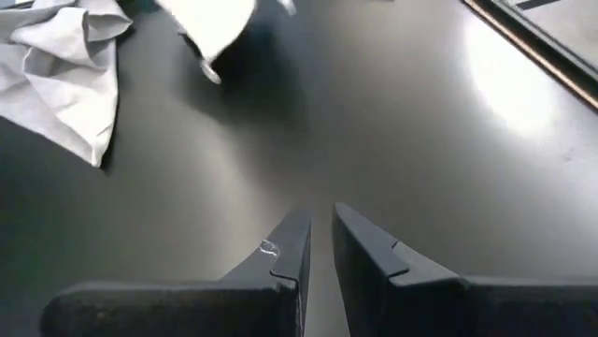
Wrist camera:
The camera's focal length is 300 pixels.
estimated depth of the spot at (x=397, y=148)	13.3 in
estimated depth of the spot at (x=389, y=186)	12.4 in
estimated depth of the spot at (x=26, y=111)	15.3 in
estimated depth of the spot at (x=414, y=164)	12.8 in
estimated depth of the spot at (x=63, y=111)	14.3 in
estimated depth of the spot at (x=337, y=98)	14.9 in
